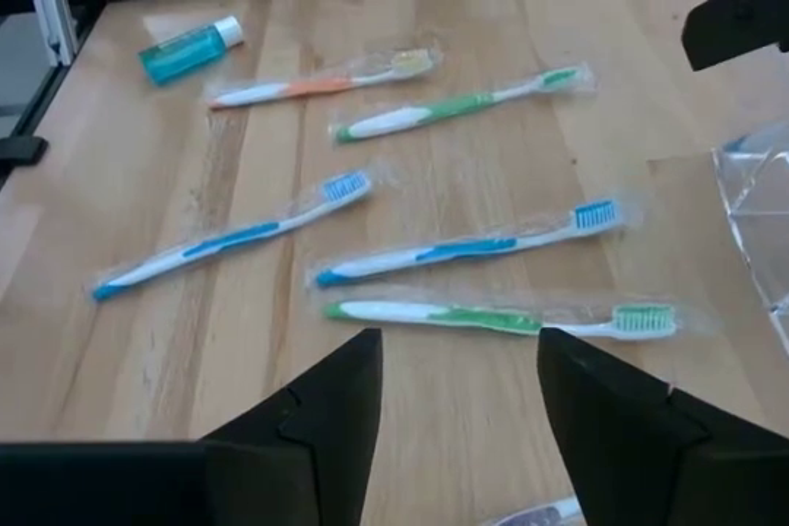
Q: If you stood in front of the camera facing into its lens, which hand would be on the side of the small mouthwash bottle at (196, 48): left or right?
A: right
Q: If the left half of the photo were blacked out, could you still see the white cap at (228, 28)?
A: no
Q: If the robot turns its camera a little to the right, does the small mouthwash bottle at (196, 48) move toward the middle of the view?
A: no
